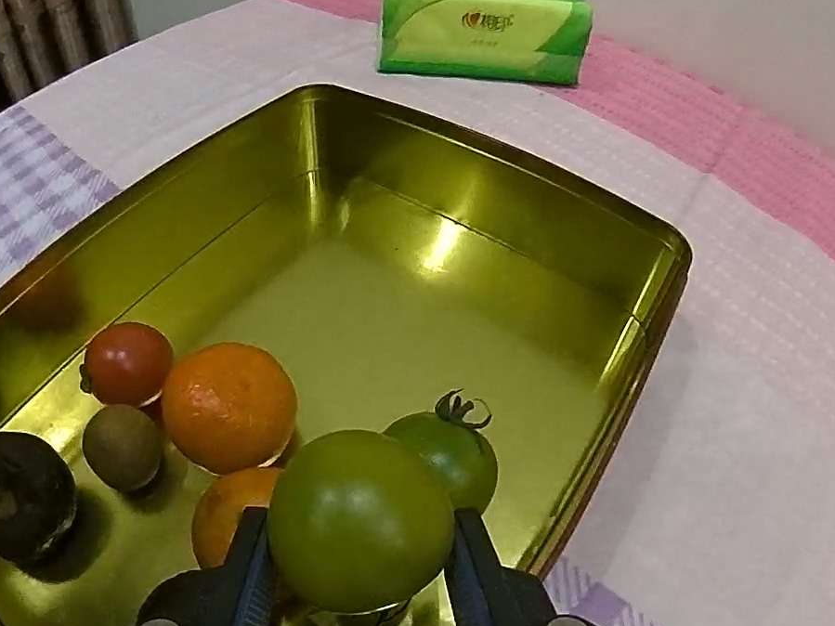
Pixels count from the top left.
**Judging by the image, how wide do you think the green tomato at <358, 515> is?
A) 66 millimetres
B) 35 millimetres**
B

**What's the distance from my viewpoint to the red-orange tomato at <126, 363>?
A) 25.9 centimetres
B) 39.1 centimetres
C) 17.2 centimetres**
C

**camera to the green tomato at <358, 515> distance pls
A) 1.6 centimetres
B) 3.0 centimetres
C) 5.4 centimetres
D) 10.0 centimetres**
D

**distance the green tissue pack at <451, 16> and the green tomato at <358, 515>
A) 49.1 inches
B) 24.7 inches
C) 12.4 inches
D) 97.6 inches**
C

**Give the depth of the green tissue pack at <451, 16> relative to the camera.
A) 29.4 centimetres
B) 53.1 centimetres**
A

